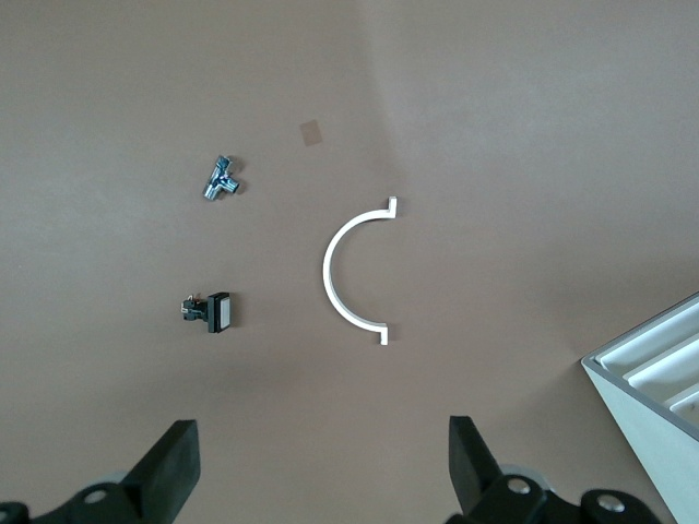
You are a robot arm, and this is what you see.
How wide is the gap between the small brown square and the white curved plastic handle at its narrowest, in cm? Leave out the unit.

11

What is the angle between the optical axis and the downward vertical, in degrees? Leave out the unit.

7

